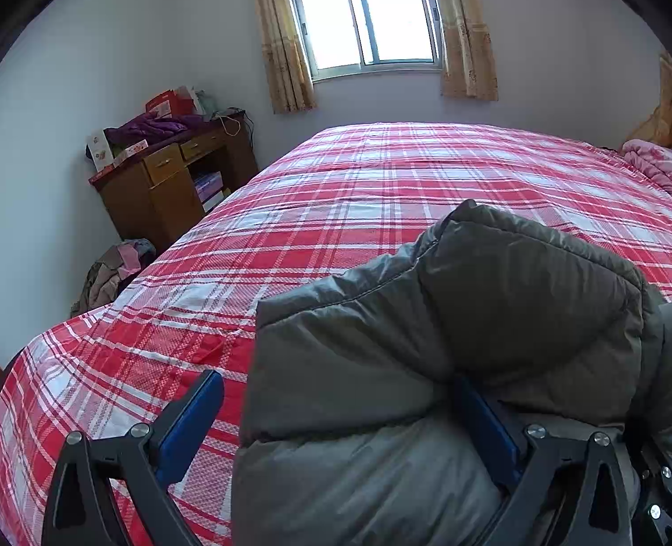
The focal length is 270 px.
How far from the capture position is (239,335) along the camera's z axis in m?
0.245

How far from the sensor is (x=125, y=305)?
0.320m

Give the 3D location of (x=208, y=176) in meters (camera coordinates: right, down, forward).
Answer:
(-0.921, -0.719, 1.794)

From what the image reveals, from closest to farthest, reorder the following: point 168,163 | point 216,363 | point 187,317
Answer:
point 216,363
point 187,317
point 168,163

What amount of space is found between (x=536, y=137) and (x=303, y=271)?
115.3 cm

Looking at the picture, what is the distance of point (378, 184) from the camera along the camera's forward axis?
0.483m

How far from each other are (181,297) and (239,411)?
7.45 inches

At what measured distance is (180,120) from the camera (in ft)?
4.640

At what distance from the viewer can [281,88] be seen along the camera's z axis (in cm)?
179.7

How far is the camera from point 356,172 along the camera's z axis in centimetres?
55.2

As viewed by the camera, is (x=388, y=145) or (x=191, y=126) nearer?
(x=388, y=145)

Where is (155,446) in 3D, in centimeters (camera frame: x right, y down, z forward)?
(-5.4, 5.1, 5.8)

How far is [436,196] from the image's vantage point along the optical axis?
16.33 inches

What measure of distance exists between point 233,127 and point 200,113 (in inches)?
13.65

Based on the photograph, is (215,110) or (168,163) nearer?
(168,163)

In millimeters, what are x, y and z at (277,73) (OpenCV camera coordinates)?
(-449, -1575, 1726)

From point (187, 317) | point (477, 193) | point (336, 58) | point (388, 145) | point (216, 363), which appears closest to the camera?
point (216, 363)

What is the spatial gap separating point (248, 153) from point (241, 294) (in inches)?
87.28

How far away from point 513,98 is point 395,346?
238.3 centimetres

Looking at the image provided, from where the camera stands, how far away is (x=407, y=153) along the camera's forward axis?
0.627 meters

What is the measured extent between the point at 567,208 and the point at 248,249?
1.691 ft

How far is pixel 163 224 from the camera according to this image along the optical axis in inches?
53.12

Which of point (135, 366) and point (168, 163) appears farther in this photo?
point (168, 163)
